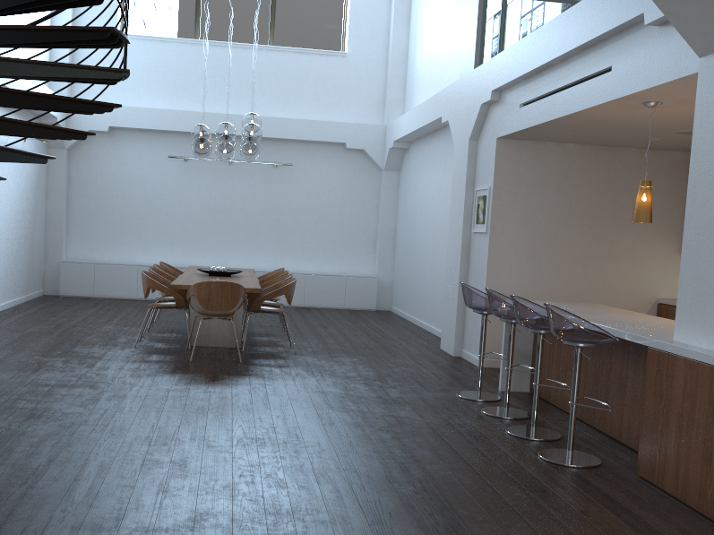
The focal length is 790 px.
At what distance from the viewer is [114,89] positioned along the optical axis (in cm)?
1397

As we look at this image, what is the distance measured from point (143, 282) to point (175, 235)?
18.5 ft

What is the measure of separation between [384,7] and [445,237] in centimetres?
553

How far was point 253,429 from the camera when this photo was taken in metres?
5.45

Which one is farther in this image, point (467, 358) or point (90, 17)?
point (90, 17)

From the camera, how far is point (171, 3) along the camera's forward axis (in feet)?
47.2

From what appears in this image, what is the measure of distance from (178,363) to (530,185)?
422 centimetres

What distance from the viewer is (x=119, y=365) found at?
7519 millimetres

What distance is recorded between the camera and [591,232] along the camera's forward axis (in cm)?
893

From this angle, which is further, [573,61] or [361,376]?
[361,376]

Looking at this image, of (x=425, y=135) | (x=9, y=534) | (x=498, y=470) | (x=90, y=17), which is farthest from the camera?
(x=90, y=17)

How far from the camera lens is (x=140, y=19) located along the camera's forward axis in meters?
14.3

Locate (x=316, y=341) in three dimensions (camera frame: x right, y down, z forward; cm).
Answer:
(-51, 94, 997)

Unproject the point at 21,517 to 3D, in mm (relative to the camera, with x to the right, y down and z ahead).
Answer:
(-1554, 1156, 3575)

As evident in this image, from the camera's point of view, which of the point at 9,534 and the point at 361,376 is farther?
the point at 361,376

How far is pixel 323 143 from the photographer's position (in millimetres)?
14595

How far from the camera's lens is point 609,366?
600 cm

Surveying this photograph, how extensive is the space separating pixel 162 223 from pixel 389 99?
4650mm

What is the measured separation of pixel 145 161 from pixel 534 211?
7900mm

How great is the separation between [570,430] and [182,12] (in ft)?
38.5

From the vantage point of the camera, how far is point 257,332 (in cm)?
1055

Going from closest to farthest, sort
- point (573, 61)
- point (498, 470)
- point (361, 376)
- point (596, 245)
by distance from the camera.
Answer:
point (498, 470) → point (573, 61) → point (361, 376) → point (596, 245)

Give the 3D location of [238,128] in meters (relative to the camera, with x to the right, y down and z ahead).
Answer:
(-2.09, -2.45, 14.05)
